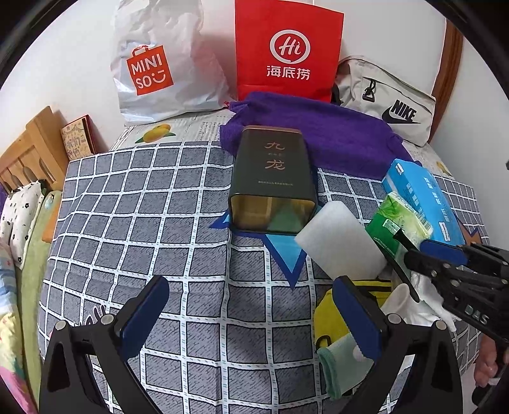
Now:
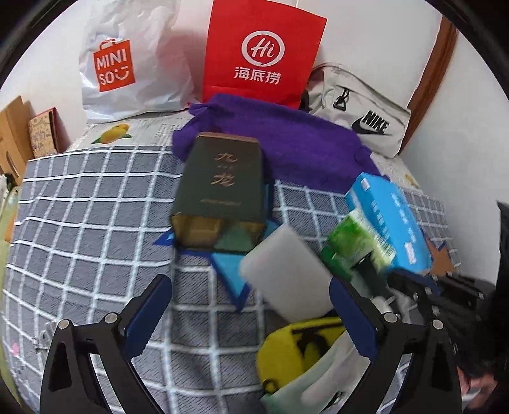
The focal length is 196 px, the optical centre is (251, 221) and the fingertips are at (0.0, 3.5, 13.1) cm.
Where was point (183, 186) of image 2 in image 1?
[237, 172]
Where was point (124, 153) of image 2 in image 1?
[172, 148]
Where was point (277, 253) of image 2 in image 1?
[329, 226]
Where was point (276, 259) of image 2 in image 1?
[328, 231]
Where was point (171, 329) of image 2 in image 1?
[228, 304]
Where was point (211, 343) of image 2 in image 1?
[266, 317]
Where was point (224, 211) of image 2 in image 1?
[280, 191]
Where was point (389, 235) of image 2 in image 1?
[425, 214]
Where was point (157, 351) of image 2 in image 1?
[213, 326]
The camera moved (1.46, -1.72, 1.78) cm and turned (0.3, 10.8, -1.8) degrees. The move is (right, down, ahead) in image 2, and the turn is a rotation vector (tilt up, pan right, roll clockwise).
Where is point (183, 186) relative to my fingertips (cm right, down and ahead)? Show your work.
Same point in image 1: (237, 172)
Lens distortion: too large to triangulate
Depth: about 15.6 cm
Right of the camera: about -5.8 cm
Down from the camera: about -2.9 cm
From the fingertips = (right, down, depth) - fingertips = (-5.8, -2.9, 15.6) - (0.0, 3.5, 13.1) = (-5.8, -6.4, 2.5) cm
Is that point where the fingertips would close? no
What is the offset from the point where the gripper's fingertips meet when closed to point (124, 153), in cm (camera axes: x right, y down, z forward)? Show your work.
Same point in image 1: (172, 148)
Lens distortion: too large to triangulate
Depth: about 22.5 cm
Right of the camera: about -18.1 cm
Down from the camera: about -9.8 cm
From the fingertips = (right, down, depth) - fingertips = (-18.1, -9.8, 22.5) - (0.0, 3.5, 13.1) = (-18.1, -13.3, 9.4) cm
Is that point where the fingertips would close? no
